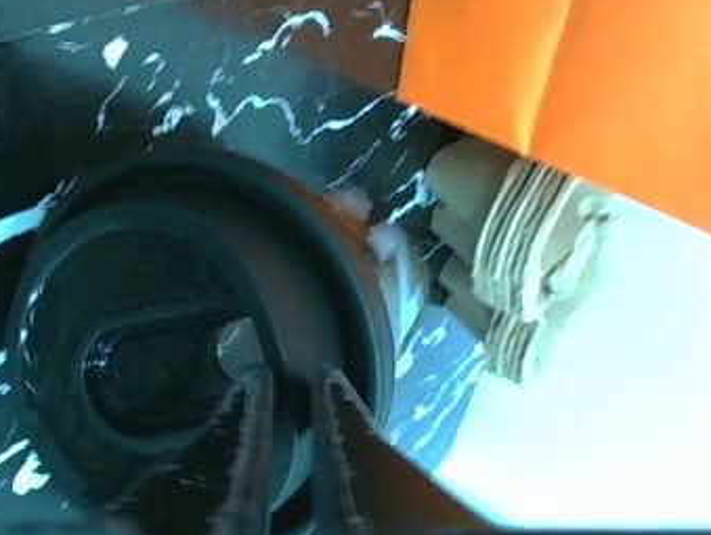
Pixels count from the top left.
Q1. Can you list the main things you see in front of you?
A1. Lidded cup, orange object, stacked brown material, marbled surface.

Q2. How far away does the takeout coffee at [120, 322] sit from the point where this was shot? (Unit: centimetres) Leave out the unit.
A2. 16.0

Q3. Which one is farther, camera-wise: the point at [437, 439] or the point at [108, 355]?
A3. point at [437, 439]

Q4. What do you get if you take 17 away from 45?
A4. Taking 17 away from 45 leaves 28.

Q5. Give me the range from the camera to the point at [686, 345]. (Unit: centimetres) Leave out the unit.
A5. 62.6

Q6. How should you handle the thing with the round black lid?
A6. I should grip it gently and keep it upright, in case there's liquid inside.

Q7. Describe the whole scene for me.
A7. My gripper is right over a round, dark lid, which looks like the top of a drink cup. It's on a dark surface with white marble-like veins. To the right are a stack of folded brown material, a bright orange object and a very bright white area.

